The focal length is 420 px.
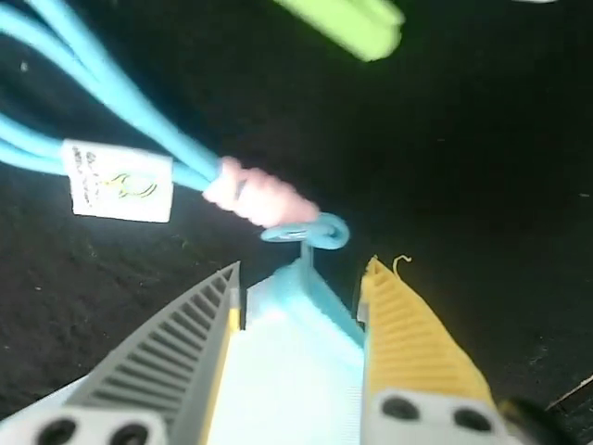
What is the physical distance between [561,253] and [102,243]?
0.18m

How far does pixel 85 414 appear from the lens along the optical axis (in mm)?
73

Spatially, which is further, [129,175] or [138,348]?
[129,175]

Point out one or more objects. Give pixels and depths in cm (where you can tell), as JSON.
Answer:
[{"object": "smooth blue cord", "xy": [110, 89]}, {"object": "pink knot", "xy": [255, 199], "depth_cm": 14.7}, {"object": "pouch", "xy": [294, 371]}, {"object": "white tag", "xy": [115, 182], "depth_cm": 14.1}, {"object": "blue zipper ring", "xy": [306, 231]}]

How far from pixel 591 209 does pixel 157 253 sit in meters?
0.17

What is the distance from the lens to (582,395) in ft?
0.70

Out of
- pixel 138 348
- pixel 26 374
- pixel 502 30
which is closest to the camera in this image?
pixel 138 348

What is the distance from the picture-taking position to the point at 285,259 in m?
0.16

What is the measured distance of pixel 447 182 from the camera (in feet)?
0.50

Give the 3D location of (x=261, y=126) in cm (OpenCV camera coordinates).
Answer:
(-0.8, -3.0, 14.0)

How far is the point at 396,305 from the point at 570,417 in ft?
0.59

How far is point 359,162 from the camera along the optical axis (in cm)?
14.6

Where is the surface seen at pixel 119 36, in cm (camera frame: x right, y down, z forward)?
(-4.9, -5.4, 12.6)

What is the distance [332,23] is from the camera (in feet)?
0.39

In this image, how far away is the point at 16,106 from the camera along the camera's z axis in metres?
0.13

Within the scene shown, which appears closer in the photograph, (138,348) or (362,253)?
(138,348)

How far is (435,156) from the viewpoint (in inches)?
5.80

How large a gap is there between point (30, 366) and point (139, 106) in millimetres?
130
